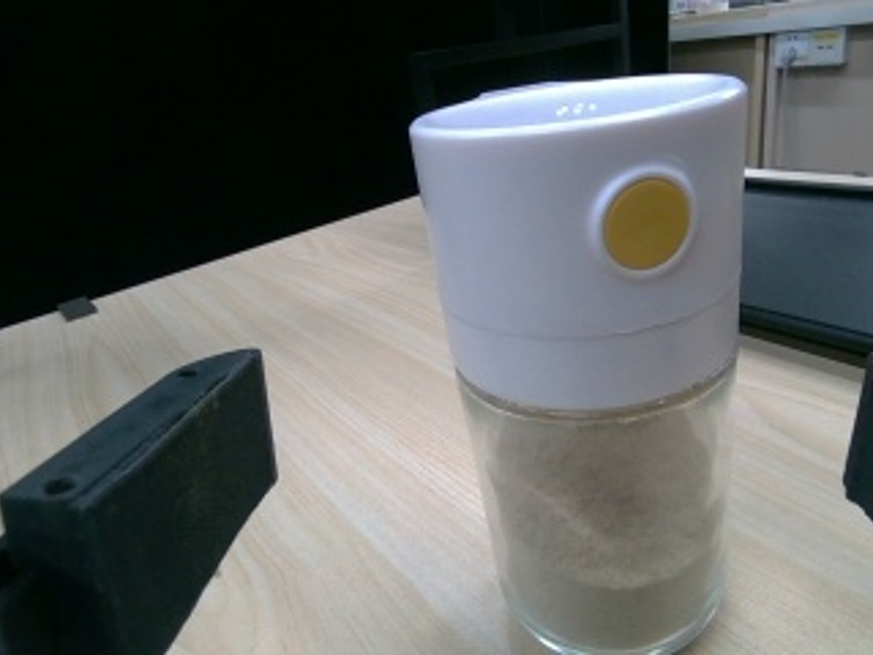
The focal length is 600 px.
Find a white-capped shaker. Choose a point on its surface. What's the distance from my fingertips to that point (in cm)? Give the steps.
Where the fingertips would meet: at (547, 362), depth ≈ 11.2 cm
White-capped shaker: at (585, 369), depth ≈ 9.5 cm
Forward = object depth - fingertip depth = 9.5 - 11.2 = -1.7 cm
Right of the fingertips ≈ 0.5 cm
Down from the fingertips ≈ 0.0 cm
Total distance = √(forward² + right² + down²) = √((-1.7)² + 0.5² + 0.0²) = 1.8 cm
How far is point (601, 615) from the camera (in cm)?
12.7
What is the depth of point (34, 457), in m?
0.25
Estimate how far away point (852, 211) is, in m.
0.38
